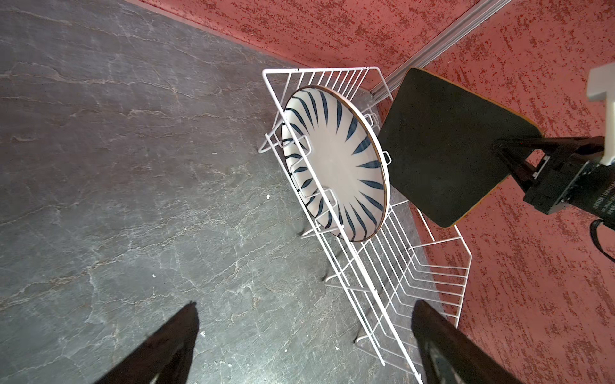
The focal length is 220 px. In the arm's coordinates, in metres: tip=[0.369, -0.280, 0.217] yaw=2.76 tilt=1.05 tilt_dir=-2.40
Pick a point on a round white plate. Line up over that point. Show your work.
Round white plate: at (340, 162)
Going straight down, the gripper lands at: (193, 306)
Offset right in the picture ≈ 0.118 m
Offset up in the picture ≈ 0.154 m
Picture right, in the arm's axes = (cos(yaw), sin(yaw)) = (cos(2.76), sin(2.76)) = (-0.928, 0.372)
Picture up, in the arm's axes = (-sin(yaw), cos(yaw)) = (-0.372, -0.928)
Move = offset right × picture right + offset up × picture up = 0.118 × (-0.928, 0.372) + 0.154 × (-0.372, -0.928) = (-0.167, -0.099) m
Goal = tip + move = (0.369, -0.280) + (-0.167, -0.099) = (0.202, -0.379) m
Length of the move = √((-0.167)² + (-0.099)²) = 0.194 m
Lined up before moving (within 0.02 m)? 0.194 ≥ 0.02, so no
